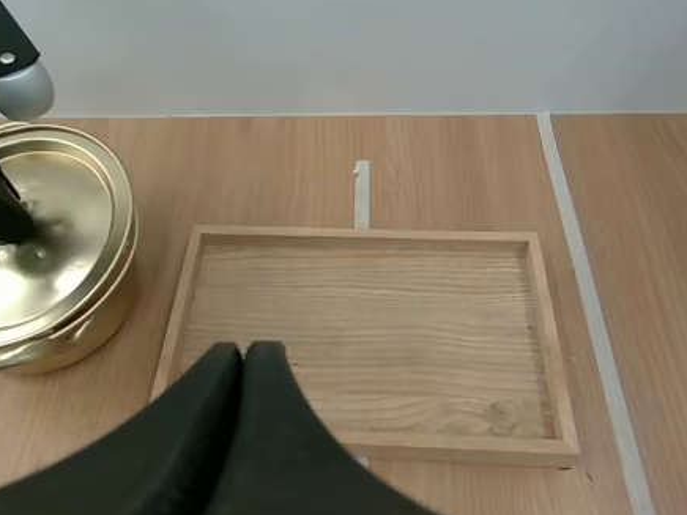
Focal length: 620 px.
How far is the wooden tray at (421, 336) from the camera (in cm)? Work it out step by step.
Actual size ≈ 25.8 cm
Opposite edges: (165, 341), (559, 350)
Apparent size = √((559 - 165)² + (350 - 341)²) = 394 px
Distance = focal length × actual size / apparent size = 620 × 25.8 / 394 = 40.6 cm
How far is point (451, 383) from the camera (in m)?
0.397
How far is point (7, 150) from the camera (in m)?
0.462
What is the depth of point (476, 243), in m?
0.452
